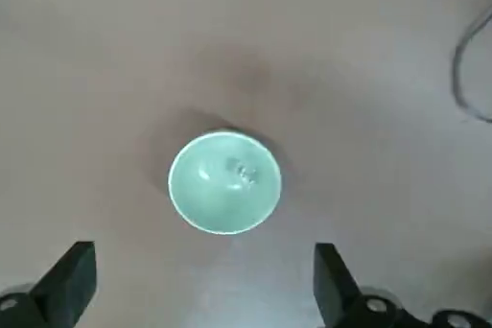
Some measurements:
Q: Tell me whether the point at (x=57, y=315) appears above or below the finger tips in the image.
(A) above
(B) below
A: (B) below
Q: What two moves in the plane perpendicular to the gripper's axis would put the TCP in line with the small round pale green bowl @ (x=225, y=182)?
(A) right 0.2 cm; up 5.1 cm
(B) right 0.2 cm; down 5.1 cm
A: (B) right 0.2 cm; down 5.1 cm
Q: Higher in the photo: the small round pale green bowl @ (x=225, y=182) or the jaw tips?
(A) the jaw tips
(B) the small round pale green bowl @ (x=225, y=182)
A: (B) the small round pale green bowl @ (x=225, y=182)
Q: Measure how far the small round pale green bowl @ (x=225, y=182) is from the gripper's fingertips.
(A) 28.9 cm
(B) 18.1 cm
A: (A) 28.9 cm
